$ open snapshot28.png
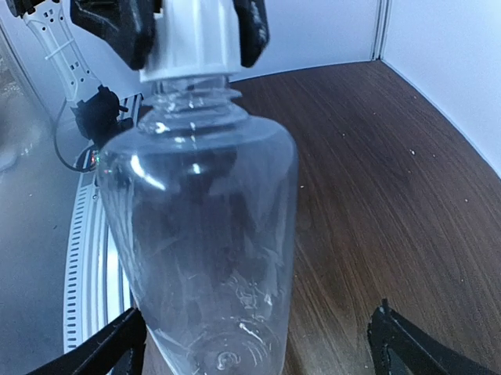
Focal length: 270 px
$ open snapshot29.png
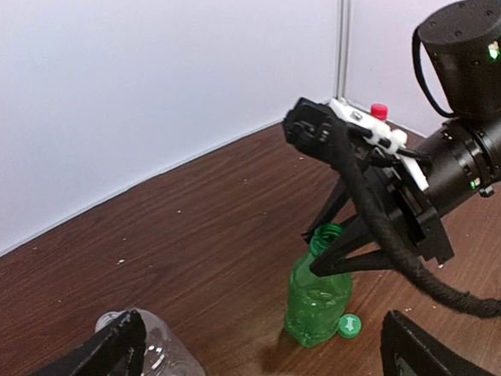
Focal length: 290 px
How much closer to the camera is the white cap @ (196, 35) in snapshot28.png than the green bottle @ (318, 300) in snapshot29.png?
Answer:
17.7cm
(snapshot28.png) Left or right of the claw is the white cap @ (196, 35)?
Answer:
left
